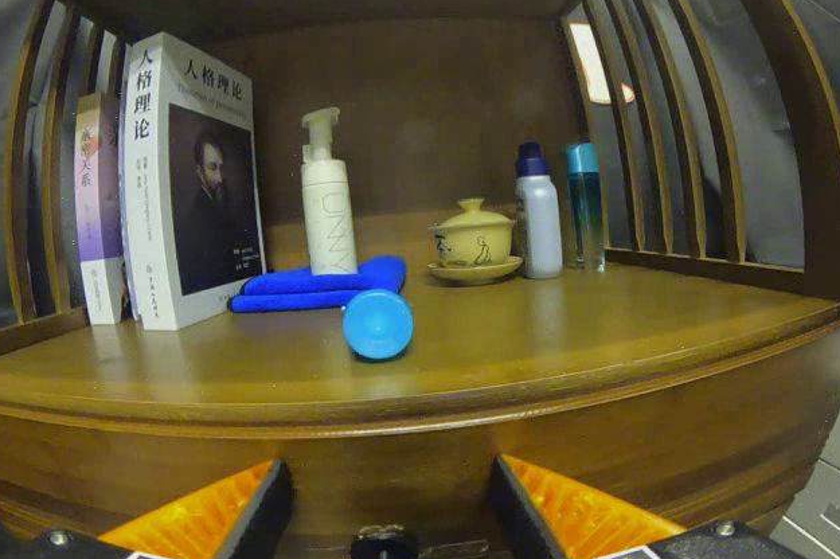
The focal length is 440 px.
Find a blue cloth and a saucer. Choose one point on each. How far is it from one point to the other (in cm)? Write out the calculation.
Blue cloth: at (281, 290), depth ≈ 35.3 cm
Saucer: at (460, 273), depth ≈ 37.7 cm
Difference in the image plane ≈ 15.0 cm
Depth difference = 37.7 − 35.3 = 2.4 cm
Total distance = √(difference in the image plane² + depth difference²) = √(15.0² + 2.4²) = 15.2 cm
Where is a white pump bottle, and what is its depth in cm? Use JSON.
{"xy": [323, 169], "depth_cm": 38.5}
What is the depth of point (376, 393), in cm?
15.7
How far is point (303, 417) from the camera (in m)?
0.149
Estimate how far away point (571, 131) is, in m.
0.483
